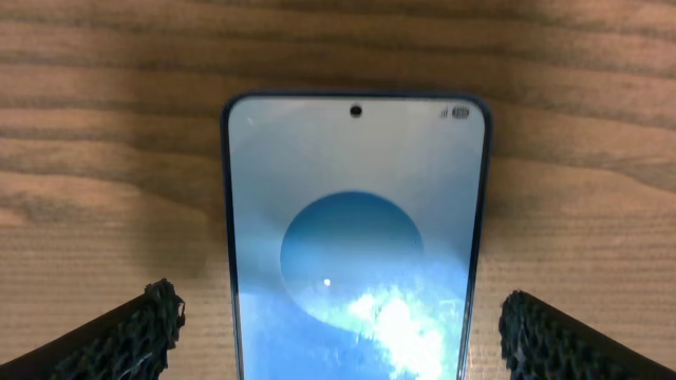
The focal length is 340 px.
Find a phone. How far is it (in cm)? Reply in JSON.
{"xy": [355, 168], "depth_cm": 9.8}
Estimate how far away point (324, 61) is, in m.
0.099
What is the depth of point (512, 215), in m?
0.110
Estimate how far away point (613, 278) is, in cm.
11.4
